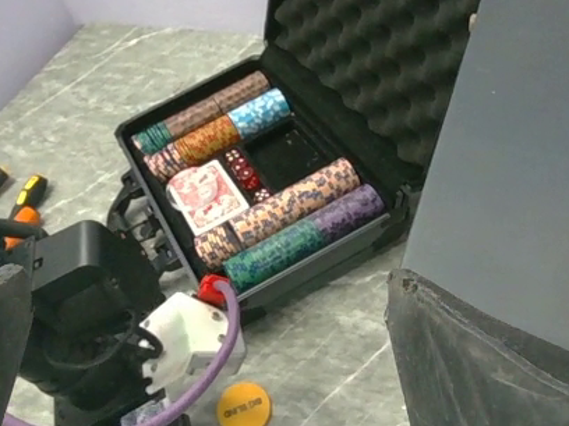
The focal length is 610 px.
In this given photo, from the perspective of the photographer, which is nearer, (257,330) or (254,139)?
(257,330)

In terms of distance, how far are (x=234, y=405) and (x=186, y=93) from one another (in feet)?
1.288

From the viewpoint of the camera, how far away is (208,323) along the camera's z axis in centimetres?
41.6

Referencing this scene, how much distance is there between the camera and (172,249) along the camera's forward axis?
1.975ft

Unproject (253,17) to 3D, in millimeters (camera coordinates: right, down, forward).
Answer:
(-47, -283, 870)

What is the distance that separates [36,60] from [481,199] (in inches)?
36.99

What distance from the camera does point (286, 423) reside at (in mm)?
514

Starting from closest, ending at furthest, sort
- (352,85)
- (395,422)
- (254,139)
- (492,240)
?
(492,240) < (395,422) < (352,85) < (254,139)

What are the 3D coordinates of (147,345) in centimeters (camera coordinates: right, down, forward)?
(-9.2, 8.9, 39.8)

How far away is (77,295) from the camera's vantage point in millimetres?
334

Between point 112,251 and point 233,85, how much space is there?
0.447m

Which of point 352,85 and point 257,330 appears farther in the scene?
point 352,85

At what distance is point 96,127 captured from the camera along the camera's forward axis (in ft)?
2.718

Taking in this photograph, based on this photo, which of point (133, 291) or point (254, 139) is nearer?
point (133, 291)

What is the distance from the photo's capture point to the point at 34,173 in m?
0.792

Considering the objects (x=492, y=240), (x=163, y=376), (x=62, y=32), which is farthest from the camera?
(x=62, y=32)

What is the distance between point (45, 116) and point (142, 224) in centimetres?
33.1

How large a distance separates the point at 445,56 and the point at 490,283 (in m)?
0.351

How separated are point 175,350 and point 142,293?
61 mm

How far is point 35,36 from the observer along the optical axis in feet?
3.205

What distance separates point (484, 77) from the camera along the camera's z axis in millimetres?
274

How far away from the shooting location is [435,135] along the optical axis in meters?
0.552

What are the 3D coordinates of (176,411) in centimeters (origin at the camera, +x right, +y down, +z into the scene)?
(-7.0, 12.7, 38.3)
